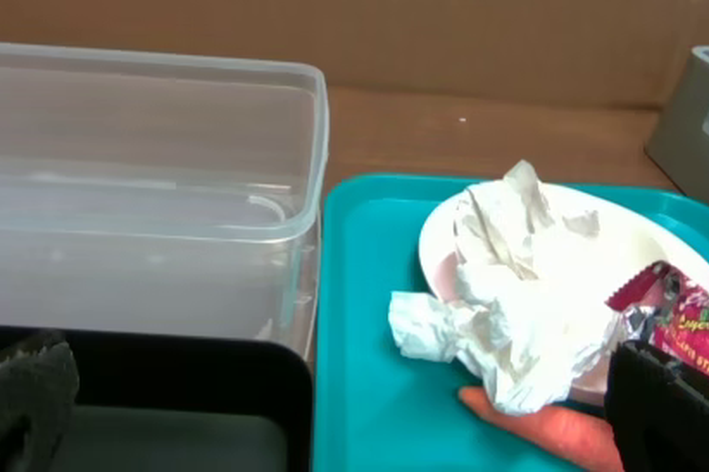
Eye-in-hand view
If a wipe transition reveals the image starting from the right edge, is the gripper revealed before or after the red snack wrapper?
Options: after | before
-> after
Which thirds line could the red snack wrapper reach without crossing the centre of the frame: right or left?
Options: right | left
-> right
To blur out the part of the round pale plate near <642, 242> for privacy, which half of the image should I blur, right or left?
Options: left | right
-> right
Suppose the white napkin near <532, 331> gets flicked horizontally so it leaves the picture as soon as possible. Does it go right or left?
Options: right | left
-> right
